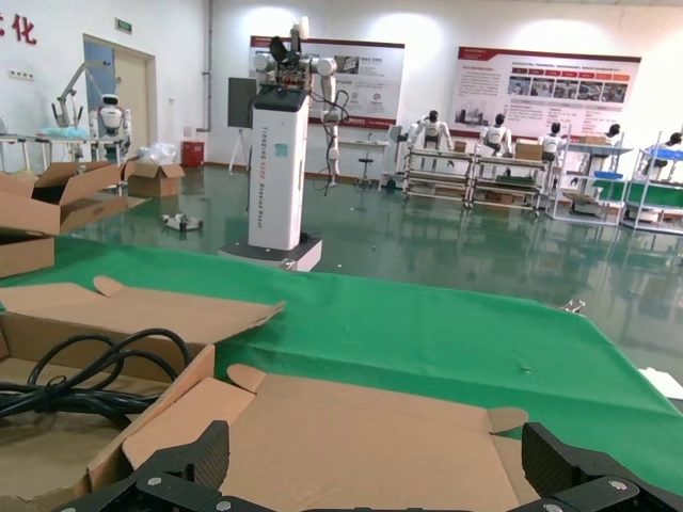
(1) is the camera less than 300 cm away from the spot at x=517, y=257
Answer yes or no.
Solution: No
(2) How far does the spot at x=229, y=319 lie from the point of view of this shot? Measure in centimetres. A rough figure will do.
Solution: The spot at x=229, y=319 sits about 56 cm away.
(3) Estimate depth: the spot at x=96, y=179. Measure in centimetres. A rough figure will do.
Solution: It's roughly 79 cm from the lens.
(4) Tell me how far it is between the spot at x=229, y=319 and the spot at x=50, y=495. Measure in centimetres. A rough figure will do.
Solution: That's roughly 32 cm.
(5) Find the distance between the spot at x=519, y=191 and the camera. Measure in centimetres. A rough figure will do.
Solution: 629 cm.
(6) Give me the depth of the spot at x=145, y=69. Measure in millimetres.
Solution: 6026 mm or so.
